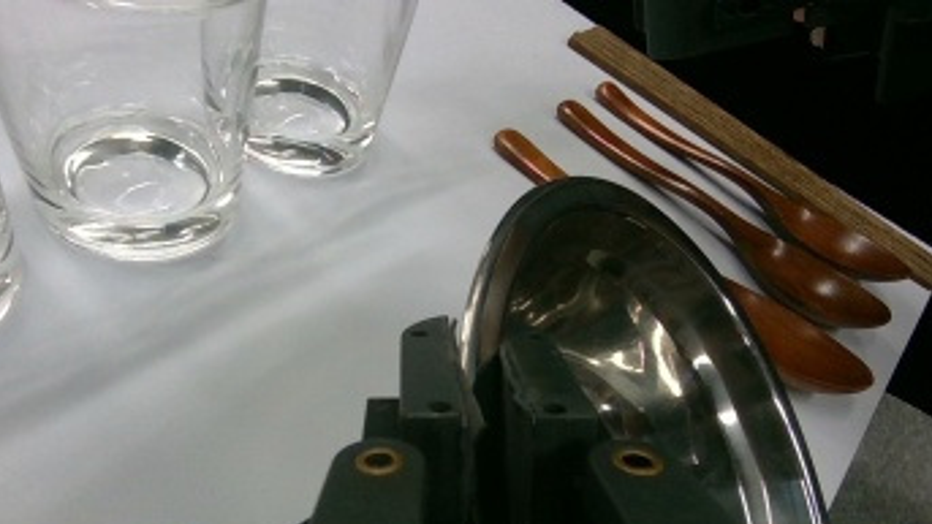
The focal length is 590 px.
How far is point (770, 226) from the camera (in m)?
0.308
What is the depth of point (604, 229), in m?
0.180
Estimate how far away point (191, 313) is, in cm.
18.2
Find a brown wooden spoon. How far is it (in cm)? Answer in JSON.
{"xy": [838, 242], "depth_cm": 29.8}
